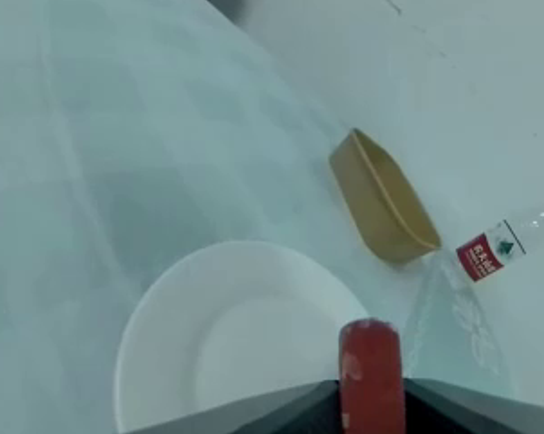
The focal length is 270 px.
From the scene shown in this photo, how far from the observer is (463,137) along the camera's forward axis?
0.466 metres

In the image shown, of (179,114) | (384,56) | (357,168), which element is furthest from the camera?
(384,56)

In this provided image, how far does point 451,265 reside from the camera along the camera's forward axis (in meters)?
0.407

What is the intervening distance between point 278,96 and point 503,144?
1.465 ft

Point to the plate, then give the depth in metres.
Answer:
[191,335], 0.117 metres

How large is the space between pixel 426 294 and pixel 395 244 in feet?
0.309

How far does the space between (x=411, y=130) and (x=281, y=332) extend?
563 mm

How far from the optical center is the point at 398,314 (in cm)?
21.8

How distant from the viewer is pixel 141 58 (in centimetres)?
21.4

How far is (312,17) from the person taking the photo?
0.708 m

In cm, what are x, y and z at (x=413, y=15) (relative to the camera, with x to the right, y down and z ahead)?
(29.6, -49.5, 51.9)

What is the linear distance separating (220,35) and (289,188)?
0.849ft

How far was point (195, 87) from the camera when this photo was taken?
0.781ft

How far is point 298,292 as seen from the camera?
161mm

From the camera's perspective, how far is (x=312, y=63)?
0.712m

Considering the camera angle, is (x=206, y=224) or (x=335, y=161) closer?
(x=206, y=224)

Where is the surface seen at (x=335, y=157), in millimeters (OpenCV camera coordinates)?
(73, -71, 314)
